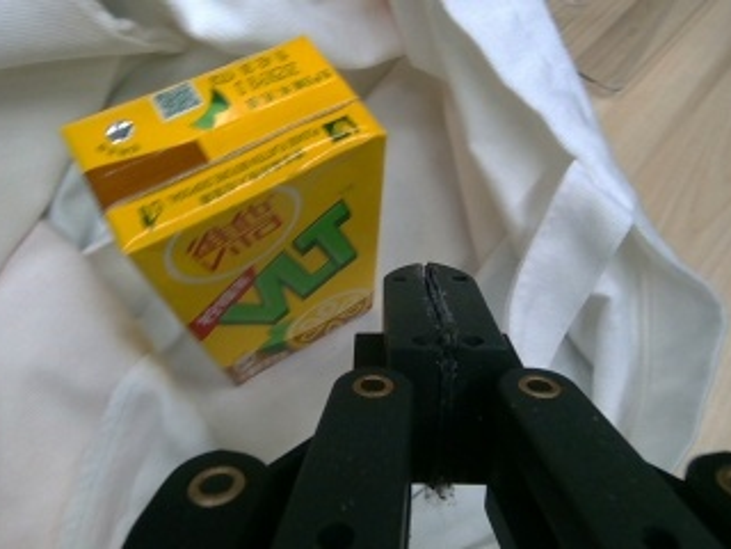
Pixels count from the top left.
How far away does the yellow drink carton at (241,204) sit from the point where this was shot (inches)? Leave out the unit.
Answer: 4.2
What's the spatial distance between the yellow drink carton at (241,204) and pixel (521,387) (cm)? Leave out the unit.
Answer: 6.8
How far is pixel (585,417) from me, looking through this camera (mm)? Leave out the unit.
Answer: 64
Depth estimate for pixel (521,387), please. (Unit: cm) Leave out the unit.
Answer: 7.2
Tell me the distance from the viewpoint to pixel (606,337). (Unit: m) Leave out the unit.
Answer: 0.153
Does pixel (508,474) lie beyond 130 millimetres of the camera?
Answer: no
